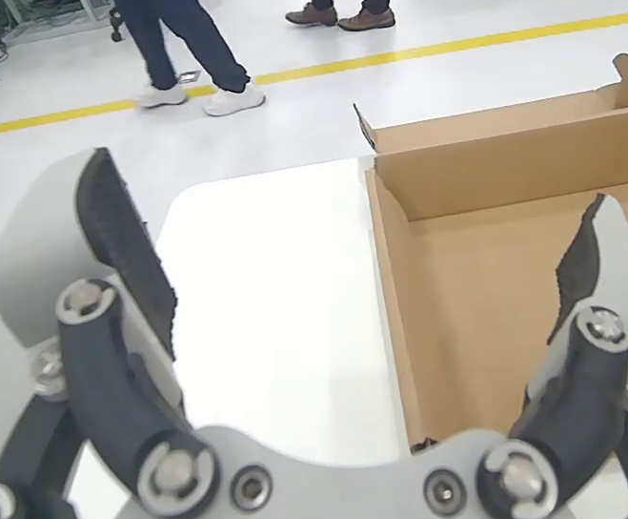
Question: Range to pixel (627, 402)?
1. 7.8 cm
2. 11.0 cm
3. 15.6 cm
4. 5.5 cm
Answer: 1.

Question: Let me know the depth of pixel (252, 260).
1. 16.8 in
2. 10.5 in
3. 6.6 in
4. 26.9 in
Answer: 1.

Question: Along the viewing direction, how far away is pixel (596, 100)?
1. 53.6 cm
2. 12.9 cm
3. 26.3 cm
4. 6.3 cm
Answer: 1.

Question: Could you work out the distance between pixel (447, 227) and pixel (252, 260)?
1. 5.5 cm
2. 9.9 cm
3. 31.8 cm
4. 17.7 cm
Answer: 4.

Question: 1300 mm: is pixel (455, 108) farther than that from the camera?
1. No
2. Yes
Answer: 2.

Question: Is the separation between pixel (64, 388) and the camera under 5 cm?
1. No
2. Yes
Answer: 1.

